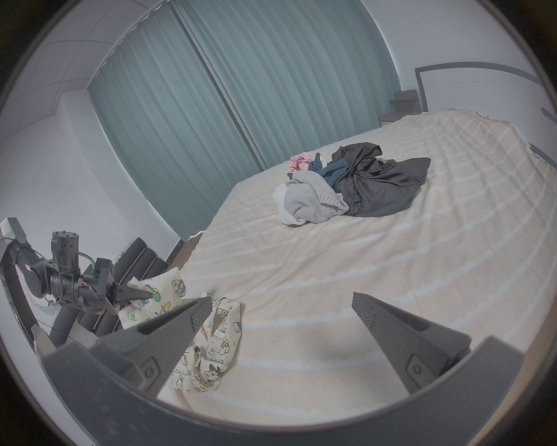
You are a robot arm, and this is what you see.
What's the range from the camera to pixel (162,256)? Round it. 66 inches
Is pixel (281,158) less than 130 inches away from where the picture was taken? yep
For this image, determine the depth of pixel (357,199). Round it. 15 inches
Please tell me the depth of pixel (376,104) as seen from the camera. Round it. 44 inches
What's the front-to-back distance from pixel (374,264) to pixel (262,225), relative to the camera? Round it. 12 inches
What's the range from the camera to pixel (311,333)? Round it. 8 inches
